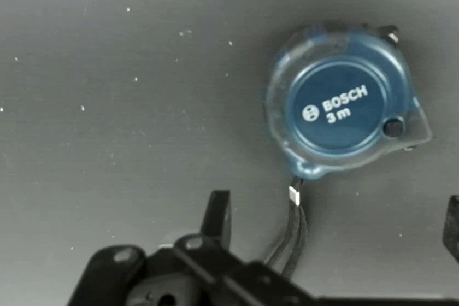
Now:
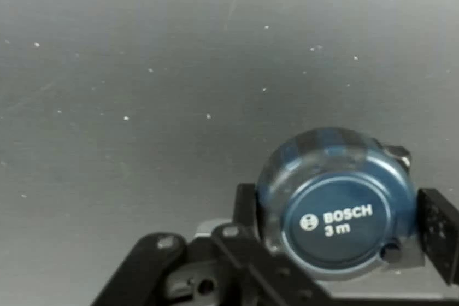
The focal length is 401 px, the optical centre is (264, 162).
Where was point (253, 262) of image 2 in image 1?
on the gripper
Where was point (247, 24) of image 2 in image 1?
[100, 10]
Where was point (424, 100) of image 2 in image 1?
hidden
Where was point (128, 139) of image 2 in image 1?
[1, 134]
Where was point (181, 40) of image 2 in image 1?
[35, 28]
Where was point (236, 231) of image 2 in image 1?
on the gripper
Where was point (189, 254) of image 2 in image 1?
on the gripper
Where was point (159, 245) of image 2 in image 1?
on the gripper
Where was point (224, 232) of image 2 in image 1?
on the gripper
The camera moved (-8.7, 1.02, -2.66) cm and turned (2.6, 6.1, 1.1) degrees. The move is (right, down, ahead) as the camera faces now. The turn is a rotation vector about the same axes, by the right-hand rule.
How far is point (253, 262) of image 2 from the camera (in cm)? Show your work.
Match in image 1: it moves with the camera, so can't triangulate
Depth by eye: about 9.9 cm
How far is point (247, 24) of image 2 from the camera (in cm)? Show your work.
Match in image 1: (100, 10)
Lens distortion: small
Corrected for the turn = (100, 10) rotated by (-2.6, -6.1, -1.1) degrees = (48, 27)
Shift in x = 48 - 247 = -199 px
Pixels from centre = 48 - 264 = -216 px
Depth = (focal length * move right - pixels from centre * move ahead) / shift = (401 * (-8.7) - (-216) * (-2.66)) / (-199) = (-3488.7 - 574.56) / (-199) = -4063.26 / (-199) = 20.4 cm
